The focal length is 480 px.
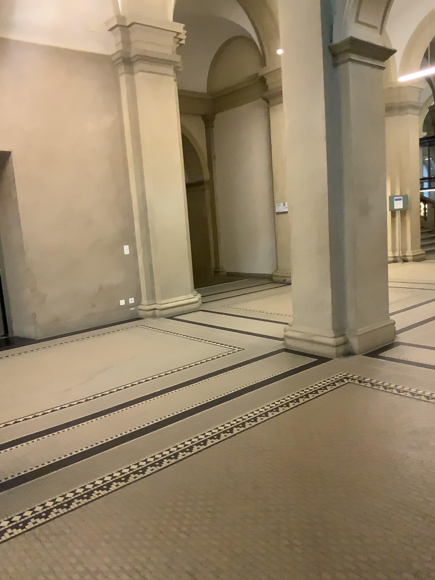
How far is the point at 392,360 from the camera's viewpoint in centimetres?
473

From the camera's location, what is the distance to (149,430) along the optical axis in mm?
3656

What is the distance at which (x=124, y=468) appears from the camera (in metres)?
3.10

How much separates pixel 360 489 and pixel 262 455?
0.68 m

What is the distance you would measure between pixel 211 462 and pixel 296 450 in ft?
1.87

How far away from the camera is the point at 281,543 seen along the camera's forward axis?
228 centimetres

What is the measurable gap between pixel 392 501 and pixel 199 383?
239 cm

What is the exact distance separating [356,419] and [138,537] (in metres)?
1.85

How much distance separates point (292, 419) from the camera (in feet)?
12.0

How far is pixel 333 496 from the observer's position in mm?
2621

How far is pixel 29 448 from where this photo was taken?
3463mm

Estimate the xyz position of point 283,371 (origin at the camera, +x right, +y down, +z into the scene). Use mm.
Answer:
(659, 868, 4750)

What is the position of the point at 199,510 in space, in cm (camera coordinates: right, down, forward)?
(-9, 122, 259)

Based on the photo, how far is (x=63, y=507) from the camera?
2.71m

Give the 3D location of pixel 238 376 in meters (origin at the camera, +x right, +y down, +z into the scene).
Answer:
(0.21, 0.92, 4.76)

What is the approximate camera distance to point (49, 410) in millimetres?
4188
